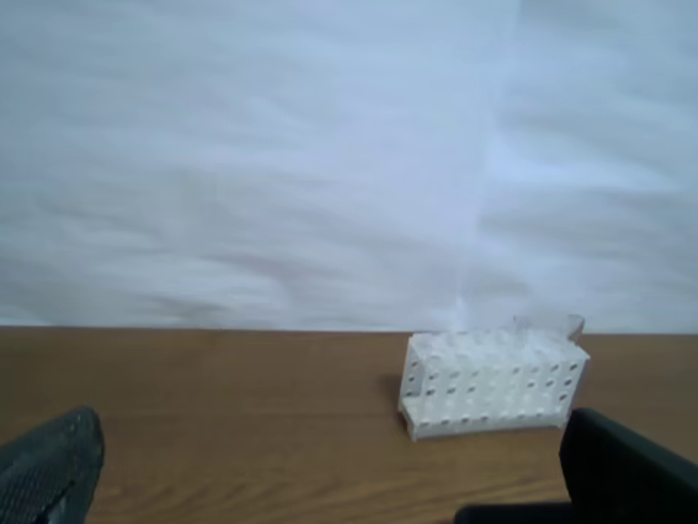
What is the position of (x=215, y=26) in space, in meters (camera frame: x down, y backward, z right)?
(-0.254, -0.501, -0.144)

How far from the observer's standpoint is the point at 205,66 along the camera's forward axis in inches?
20.26

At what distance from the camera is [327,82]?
53.8cm

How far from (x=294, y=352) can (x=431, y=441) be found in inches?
8.17

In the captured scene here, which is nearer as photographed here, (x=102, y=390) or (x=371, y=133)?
(x=102, y=390)

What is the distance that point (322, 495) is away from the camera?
40.8cm

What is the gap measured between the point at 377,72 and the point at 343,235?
0.657 ft

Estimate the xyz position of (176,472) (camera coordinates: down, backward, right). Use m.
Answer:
(0.188, -0.413, -0.155)

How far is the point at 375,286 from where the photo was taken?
648 mm

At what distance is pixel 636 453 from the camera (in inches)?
3.01

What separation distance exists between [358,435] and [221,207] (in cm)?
31.3

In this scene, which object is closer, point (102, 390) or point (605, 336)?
point (102, 390)

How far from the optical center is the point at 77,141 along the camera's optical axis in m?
0.528

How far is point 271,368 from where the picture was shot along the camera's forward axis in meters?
0.570

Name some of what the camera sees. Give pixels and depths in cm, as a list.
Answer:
- rack (493, 384): 47.9 cm
- pale wall (165, 146): 54.2 cm

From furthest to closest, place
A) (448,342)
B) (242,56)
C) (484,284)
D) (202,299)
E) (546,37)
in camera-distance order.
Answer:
1. (484,284)
2. (202,299)
3. (546,37)
4. (242,56)
5. (448,342)

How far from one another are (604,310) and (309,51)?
1.826 ft

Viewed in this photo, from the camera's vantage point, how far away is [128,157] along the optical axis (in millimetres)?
542
